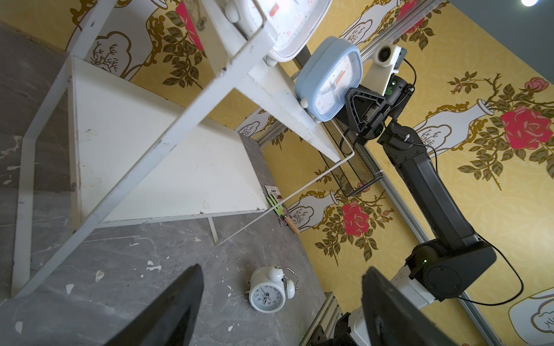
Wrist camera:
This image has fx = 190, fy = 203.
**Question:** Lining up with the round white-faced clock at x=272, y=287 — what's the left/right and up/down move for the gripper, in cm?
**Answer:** 1.4 to the left; 32.4 down

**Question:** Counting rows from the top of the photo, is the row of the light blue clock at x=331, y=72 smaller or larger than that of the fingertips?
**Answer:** smaller

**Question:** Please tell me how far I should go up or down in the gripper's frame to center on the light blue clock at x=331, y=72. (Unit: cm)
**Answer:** 7.8 up

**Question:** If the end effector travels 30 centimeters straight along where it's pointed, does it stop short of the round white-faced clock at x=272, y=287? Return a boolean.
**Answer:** false

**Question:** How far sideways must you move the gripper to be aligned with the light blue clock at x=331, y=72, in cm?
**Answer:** 6.5 to the right

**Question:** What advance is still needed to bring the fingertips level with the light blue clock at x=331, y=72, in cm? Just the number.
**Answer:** 19.7

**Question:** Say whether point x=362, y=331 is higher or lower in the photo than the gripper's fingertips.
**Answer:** lower

